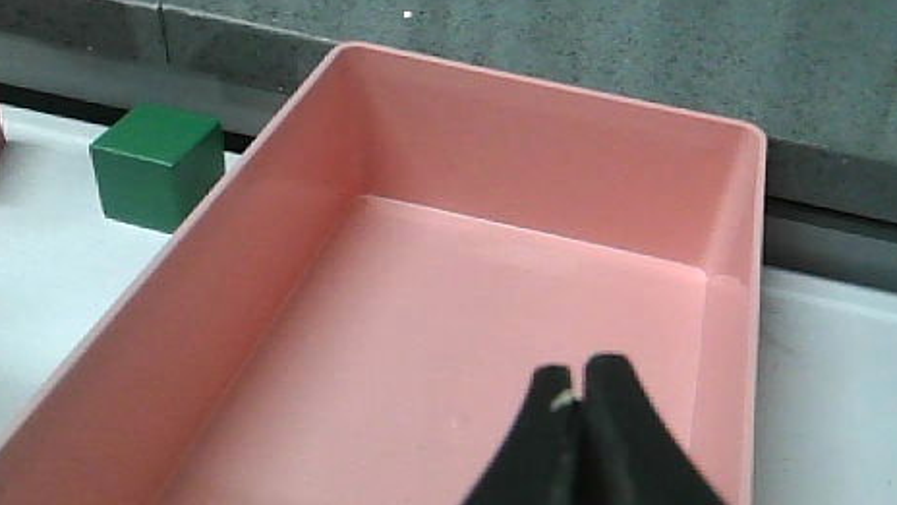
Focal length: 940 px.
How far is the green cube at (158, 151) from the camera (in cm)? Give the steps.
Real size ≈ 6.6 cm
Opposite edges: (142, 224), (168, 107)
Size in the image = √((168 − 142)² + (224 − 107)²) = 120 px
Distance from the camera = focal length × real size / size in the image = 940 × 6.6 / 120 = 51.7 cm
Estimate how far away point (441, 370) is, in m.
0.460
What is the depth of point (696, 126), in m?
0.496
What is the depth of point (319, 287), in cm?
49.6
